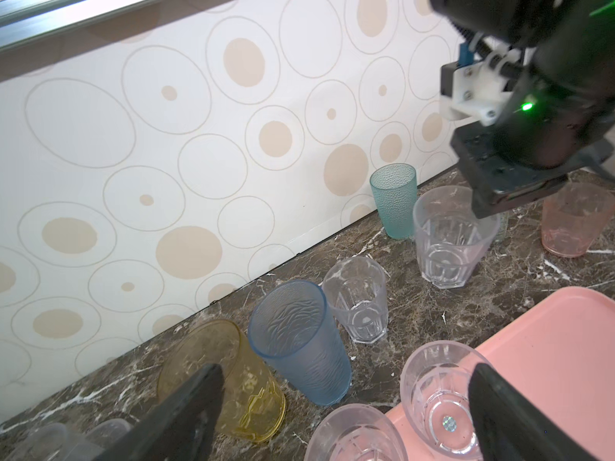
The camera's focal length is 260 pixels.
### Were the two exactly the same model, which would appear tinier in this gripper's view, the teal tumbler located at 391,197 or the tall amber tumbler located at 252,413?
The teal tumbler.

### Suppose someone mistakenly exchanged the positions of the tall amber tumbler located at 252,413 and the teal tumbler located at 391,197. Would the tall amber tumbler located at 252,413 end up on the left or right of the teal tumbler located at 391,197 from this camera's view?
Right.

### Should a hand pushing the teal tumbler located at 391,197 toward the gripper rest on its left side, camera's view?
No.

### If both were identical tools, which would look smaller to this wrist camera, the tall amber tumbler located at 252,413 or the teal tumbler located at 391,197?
The teal tumbler.

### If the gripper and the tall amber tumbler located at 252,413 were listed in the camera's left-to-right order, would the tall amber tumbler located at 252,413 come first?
Yes.

